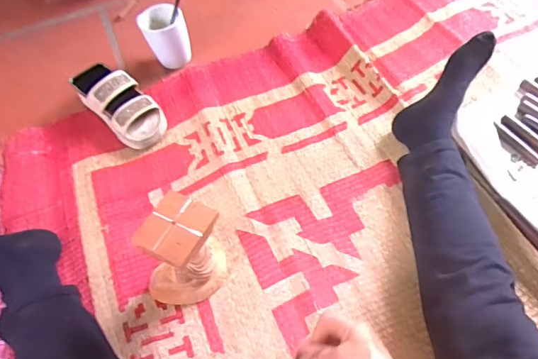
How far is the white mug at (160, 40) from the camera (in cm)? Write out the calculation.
Endpoints: (151, 6), (184, 66)
True size ≈ 14.0 cm
Apparent size = sqrt((184 - 151)^2 + (66 - 6)^2) = 68 px
Focal length ≈ 420 px
Distance = focal length * true size / apparent size = 420 * 14.0 / 68 = 86.5 cm
